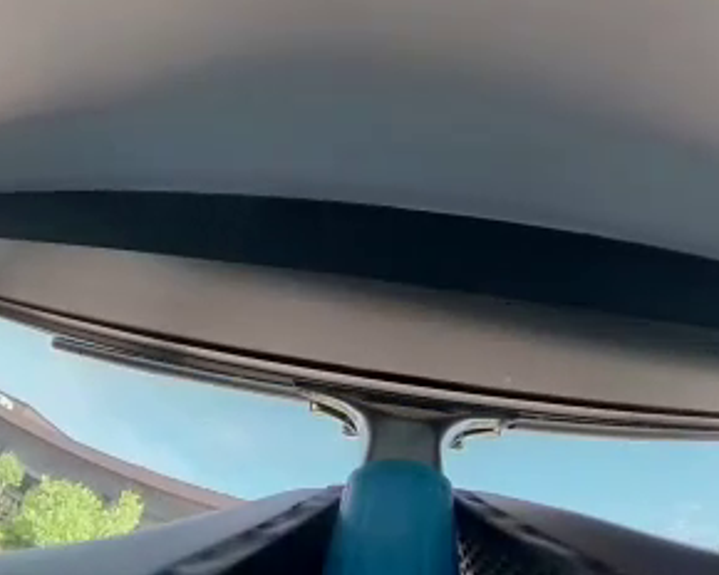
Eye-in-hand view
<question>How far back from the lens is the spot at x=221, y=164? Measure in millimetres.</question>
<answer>around 188mm</answer>
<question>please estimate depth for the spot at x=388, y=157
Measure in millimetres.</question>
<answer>around 163mm</answer>
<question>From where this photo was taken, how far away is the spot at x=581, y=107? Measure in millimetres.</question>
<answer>around 122mm</answer>
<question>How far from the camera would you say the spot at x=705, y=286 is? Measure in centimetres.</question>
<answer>around 13.9cm</answer>
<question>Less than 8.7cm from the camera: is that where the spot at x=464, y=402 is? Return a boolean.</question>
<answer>false</answer>
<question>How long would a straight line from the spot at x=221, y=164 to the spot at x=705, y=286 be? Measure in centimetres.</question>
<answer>around 25.5cm</answer>
